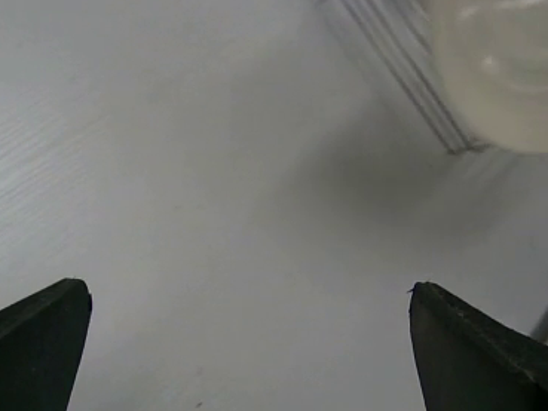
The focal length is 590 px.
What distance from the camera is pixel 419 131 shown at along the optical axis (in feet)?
1.775

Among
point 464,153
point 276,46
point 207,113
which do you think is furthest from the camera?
point 464,153

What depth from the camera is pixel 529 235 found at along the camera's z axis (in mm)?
573

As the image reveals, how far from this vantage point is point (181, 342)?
40.7 cm

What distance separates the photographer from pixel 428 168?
1.758 feet

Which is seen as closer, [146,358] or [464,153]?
[146,358]

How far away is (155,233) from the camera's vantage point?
1.365 feet

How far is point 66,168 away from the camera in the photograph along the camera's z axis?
399 mm

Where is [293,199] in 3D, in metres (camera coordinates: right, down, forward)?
(0.015, -0.004, 0.470)

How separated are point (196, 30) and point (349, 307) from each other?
9.97 inches

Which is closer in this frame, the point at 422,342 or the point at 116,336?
the point at 422,342

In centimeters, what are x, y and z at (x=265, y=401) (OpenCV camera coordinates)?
(-0.7, 14.5, 42.4)

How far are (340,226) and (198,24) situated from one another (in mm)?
199

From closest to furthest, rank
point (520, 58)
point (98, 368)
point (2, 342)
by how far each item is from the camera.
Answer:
point (2, 342) < point (520, 58) < point (98, 368)

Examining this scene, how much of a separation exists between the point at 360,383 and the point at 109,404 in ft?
0.643

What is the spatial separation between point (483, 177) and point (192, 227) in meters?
0.296

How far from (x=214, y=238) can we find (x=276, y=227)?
5.3cm

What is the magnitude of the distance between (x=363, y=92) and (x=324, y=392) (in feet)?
0.852

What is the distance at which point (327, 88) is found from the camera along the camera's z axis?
0.507m

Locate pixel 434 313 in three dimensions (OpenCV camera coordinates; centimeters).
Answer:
(3.5, 2.4, 12.7)

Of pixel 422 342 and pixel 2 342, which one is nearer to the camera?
pixel 2 342

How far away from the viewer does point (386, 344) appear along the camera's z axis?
1.568 feet

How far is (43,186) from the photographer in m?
0.390
